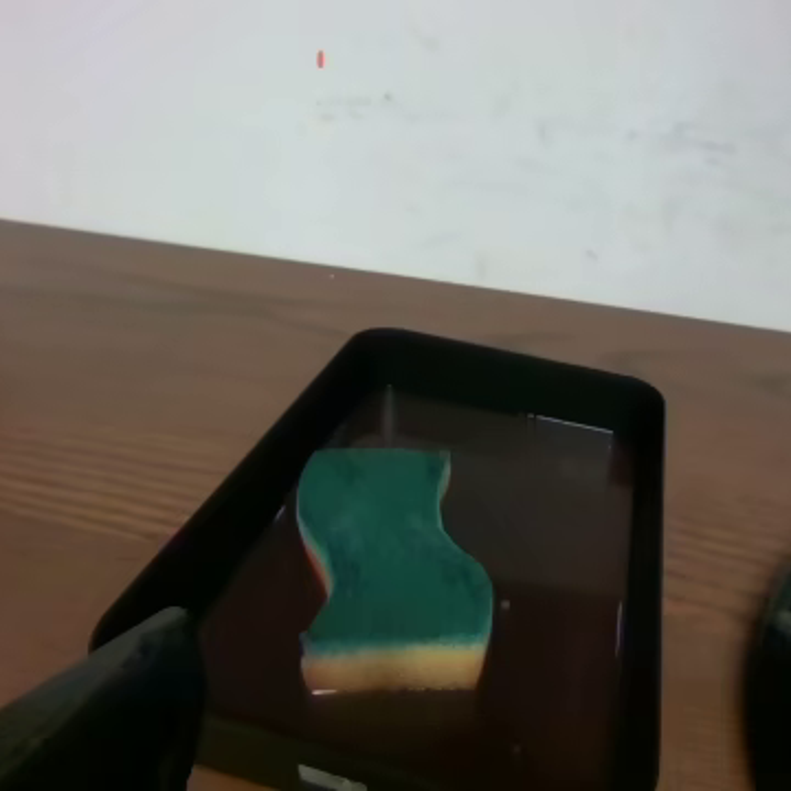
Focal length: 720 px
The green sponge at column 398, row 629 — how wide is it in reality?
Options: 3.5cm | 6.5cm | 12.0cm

6.5cm

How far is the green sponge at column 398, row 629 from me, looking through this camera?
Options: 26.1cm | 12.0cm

26.1cm

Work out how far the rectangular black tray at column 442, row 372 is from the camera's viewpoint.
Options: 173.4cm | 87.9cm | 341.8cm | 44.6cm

44.6cm

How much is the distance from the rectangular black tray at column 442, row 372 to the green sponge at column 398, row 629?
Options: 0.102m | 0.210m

0.210m

